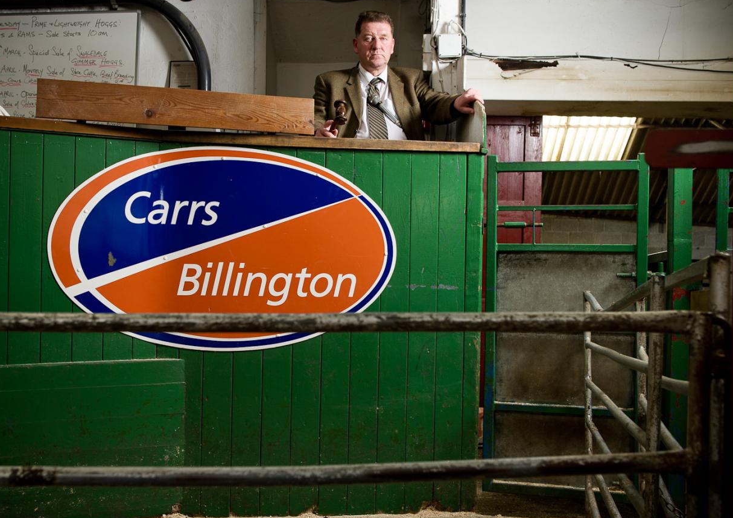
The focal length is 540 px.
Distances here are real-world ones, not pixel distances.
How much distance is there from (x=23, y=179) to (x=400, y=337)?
1.97 meters

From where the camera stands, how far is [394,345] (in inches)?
111

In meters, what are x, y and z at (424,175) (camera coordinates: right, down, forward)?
(0.30, -0.43, 2.84)

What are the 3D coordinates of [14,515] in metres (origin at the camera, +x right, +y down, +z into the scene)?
(-1.59, 1.16, 2.35)

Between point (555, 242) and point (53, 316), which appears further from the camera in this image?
point (555, 242)

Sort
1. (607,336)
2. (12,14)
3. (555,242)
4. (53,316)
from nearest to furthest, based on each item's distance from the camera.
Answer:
(53,316) < (607,336) < (12,14) < (555,242)

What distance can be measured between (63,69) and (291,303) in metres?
3.15

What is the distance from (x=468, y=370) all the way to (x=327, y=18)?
11.1 feet

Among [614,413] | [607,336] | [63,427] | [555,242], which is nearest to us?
[614,413]

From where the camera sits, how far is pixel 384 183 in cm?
280

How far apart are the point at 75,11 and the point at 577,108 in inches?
161

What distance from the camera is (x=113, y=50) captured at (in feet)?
14.2

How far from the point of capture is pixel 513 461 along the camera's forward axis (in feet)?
3.31

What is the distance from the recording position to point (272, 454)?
271 centimetres

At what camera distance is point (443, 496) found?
9.23 ft

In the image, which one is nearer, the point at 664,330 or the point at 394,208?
the point at 664,330

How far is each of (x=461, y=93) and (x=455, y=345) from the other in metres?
1.58

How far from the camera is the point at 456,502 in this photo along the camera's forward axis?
2.81 m

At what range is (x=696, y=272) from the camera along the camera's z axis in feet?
4.28

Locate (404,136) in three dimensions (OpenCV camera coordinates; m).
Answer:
(0.23, -0.74, 3.30)

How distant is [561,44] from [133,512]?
4.13 metres

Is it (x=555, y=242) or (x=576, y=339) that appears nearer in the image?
(x=576, y=339)

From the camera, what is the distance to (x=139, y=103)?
247cm
